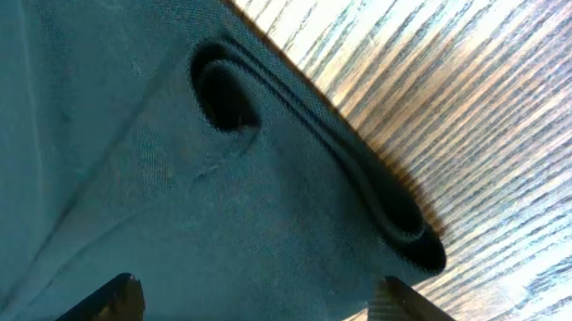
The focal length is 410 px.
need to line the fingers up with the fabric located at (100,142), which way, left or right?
Left.
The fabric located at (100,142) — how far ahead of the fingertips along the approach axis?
Roughly 95mm.
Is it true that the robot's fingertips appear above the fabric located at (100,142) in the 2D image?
No.
